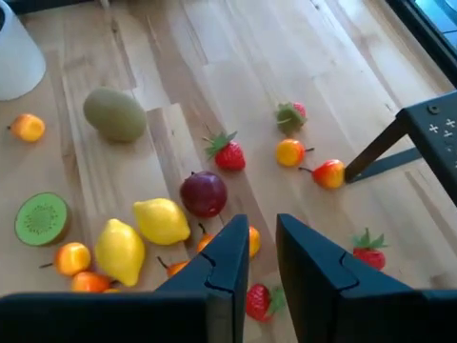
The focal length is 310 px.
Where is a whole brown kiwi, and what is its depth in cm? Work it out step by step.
Location: (115, 113)
Edges: (98, 131), (133, 98)
Size in the image = √((133 - 98)² + (131 - 98)²) = 48 px
True size ≈ 5.2 cm
Depth = focal length · true size / size in the image = 310 · 5.2 / 48 = 33.6 cm
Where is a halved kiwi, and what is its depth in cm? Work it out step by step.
Location: (42, 218)
Edges: (41, 193), (41, 246)
Size in the image = 246 - 193 = 53 px
True size ≈ 5.0 cm
Depth = focal length · true size / size in the image = 310 · 5.0 / 53 = 29.2 cm
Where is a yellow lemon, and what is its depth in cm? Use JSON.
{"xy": [161, 221], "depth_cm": 29.1}
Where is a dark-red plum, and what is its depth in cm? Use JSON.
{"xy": [204, 193], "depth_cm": 30.0}
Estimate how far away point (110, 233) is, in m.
0.28
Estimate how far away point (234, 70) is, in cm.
41.4
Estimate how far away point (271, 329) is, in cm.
28.9
